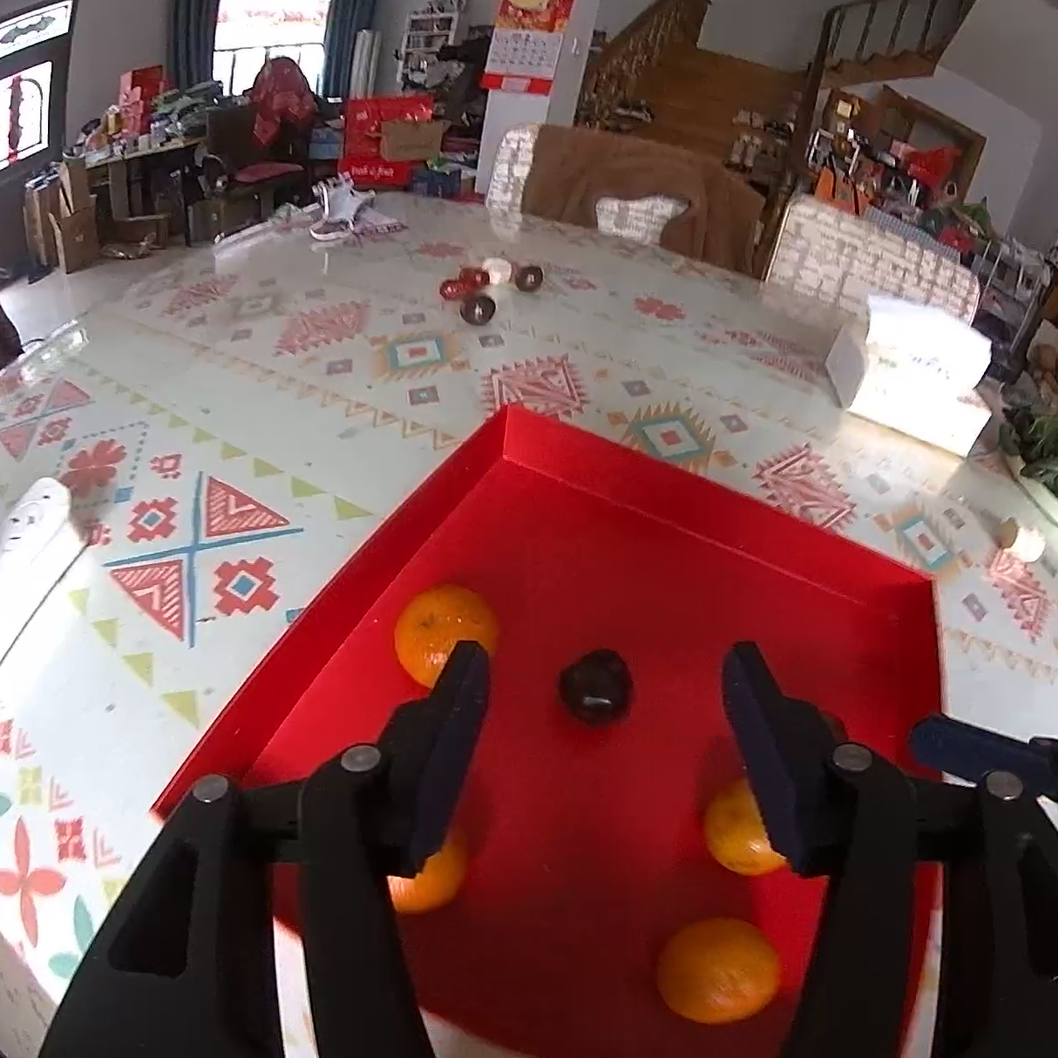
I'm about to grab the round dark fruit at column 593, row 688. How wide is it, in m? 0.026m
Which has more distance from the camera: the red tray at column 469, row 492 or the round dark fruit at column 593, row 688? the red tray
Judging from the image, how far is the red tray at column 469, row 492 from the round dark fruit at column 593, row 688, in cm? 12.3cm
